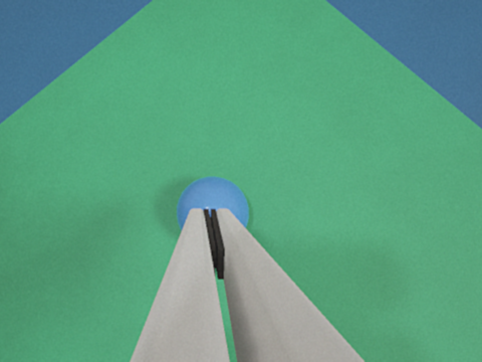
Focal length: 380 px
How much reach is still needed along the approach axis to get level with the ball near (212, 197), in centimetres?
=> Looks like 5.8 cm.
